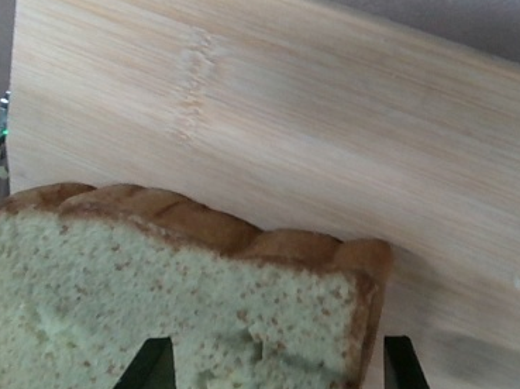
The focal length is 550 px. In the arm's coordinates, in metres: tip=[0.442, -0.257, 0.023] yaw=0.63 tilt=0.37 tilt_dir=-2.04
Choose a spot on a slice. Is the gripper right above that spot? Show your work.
Slice: at (90, 271)
Where the gripper would land: (278, 358)
Error right in the image ≈ -0.062 m
Error up in the image ≈ 0.022 m
Image right, in the arm's axes = (cos(yaw), sin(yaw)) = (cos(0.63), sin(0.63)) = (0.808, 0.589)
Image up, in the arm's axes = (-sin(yaw), cos(yaw)) = (-0.589, 0.808)
Move = error right × image right + error up × image up = -0.062 × (0.808, 0.589) + 0.022 × (-0.589, 0.808) = (-0.063, -0.019) m
Target = tip + move = (0.442, -0.257) + (-0.063, -0.019) = (0.379, -0.276) m
Distance to move = √((-0.063)² + (-0.019)²) = 0.066 m
Lined up (within 0.02 m)? 0.066 ≥ 0.02, so no
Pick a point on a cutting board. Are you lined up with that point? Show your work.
Cutting board: at (247, 95)
Where the gripper would land: (278, 358)
Error right in the image ≈ -0.013 m
Error up in the image ≈ 0.077 m
Image right, in the arm's axes = (cos(yaw), sin(yaw)) = (cos(0.63), sin(0.63)) = (0.808, 0.589)
Image up, in the arm's axes = (-sin(yaw), cos(yaw)) = (-0.589, 0.808)
Move = error right × image right + error up × image up = -0.013 × (0.808, 0.589) + 0.077 × (-0.589, 0.808) = (-0.056, 0.055) m
Target = tip + move = (0.442, -0.257) + (-0.056, 0.055) = (0.386, -0.202) m
Distance to move = √((-0.056)² + 0.055²) = 0.078 m
Lined up (within 0.02 m)? 0.078 ≥ 0.02, so no
